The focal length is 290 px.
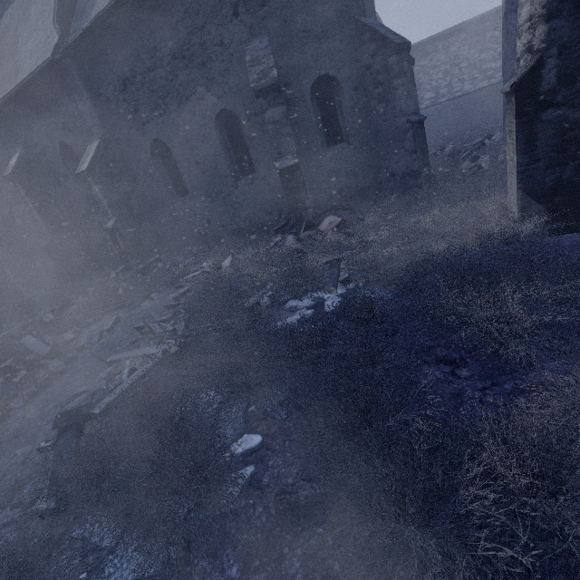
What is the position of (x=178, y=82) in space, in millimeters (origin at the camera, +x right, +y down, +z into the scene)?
(-3257, -6102, 8508)

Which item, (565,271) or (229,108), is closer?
(565,271)

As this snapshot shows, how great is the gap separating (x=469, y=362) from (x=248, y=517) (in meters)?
2.45

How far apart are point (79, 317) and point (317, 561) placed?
8194 millimetres

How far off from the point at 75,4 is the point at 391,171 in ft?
38.0

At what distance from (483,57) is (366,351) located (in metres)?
36.2

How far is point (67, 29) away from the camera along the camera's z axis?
9.12m

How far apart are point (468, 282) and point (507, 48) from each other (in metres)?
12.7

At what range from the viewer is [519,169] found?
437 centimetres

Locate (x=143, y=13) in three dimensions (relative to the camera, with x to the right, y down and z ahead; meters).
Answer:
(-4.02, -7.60, 7.96)

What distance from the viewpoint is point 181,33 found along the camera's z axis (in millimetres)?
7852

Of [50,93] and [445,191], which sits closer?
[445,191]

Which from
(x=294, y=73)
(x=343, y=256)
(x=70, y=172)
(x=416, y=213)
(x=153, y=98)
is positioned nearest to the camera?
(x=343, y=256)

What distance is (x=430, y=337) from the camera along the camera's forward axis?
3.38 metres

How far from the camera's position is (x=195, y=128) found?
902 cm

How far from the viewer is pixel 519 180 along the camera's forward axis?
4438mm

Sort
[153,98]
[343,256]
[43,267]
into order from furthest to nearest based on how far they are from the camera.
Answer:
1. [43,267]
2. [153,98]
3. [343,256]

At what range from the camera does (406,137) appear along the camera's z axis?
8.32 metres

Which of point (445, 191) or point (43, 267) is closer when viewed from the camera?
point (445, 191)

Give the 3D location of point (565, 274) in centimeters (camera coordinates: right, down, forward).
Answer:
(283, -16, 298)

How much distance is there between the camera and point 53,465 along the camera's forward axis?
3039 mm

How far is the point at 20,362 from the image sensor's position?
531 cm

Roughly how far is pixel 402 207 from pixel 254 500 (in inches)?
289
